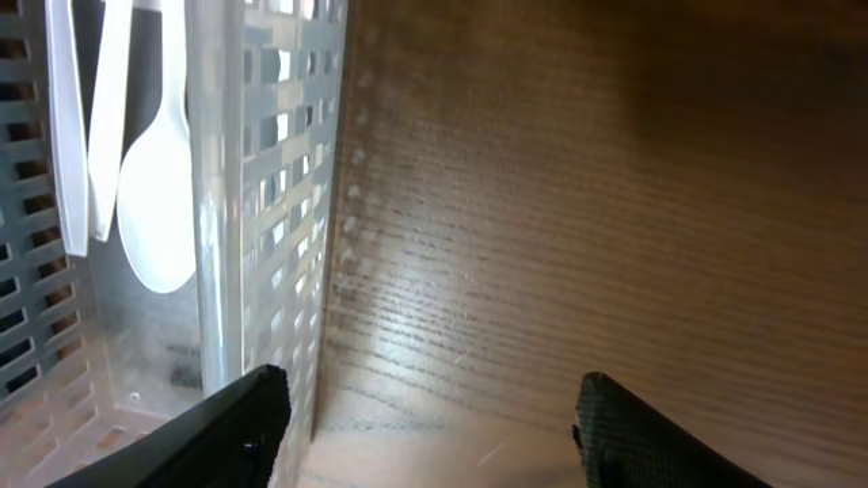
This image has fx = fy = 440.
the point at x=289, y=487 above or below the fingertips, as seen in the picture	below
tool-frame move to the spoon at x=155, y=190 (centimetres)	left 10.7, up 1.9 and forward 9.0
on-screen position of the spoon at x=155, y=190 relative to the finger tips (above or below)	above
